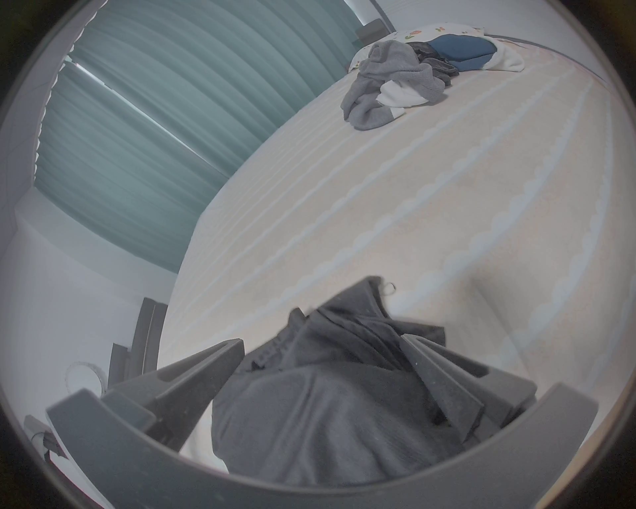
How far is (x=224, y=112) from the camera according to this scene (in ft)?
3.09

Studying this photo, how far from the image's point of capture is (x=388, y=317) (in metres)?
0.13

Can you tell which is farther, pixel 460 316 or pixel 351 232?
pixel 351 232

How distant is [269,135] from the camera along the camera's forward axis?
1170 mm

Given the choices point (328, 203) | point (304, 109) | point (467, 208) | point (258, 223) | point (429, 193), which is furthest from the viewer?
point (304, 109)

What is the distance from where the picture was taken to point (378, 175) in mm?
207

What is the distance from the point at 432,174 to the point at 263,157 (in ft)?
2.41

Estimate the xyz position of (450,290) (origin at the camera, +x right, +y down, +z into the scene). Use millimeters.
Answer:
(101, 26, 110)

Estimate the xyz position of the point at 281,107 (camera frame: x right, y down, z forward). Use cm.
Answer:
(-27.9, -111.3, 103.7)

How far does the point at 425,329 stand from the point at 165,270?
2.76 m

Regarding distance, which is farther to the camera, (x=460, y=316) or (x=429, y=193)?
(x=429, y=193)

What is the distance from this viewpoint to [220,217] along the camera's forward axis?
64.8cm

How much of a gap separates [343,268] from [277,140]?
82.2cm

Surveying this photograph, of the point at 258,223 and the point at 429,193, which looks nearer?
the point at 429,193

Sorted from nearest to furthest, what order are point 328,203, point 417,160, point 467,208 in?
point 467,208, point 417,160, point 328,203

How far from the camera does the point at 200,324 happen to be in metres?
0.34

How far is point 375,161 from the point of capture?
223mm

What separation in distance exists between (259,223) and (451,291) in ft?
1.16

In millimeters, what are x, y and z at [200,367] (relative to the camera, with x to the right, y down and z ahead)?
(-48, 46, 54)

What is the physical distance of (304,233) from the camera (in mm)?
244

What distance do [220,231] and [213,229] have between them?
135mm

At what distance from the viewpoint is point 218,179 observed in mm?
1311

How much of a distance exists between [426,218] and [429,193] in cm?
3.3
